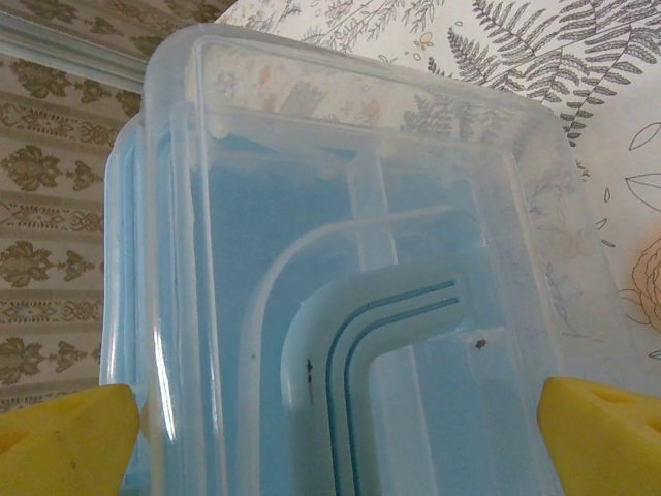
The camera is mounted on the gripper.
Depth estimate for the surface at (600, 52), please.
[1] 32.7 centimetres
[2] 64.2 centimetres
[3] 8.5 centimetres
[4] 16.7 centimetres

[4]

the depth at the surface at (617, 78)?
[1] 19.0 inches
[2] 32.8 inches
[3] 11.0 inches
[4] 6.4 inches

[4]

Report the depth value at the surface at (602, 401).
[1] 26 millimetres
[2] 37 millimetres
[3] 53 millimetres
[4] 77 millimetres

[4]

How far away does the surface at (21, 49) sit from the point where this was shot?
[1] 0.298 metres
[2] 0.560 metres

[2]

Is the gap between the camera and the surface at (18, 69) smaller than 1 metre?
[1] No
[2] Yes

[2]

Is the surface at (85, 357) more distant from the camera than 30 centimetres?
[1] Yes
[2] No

[1]

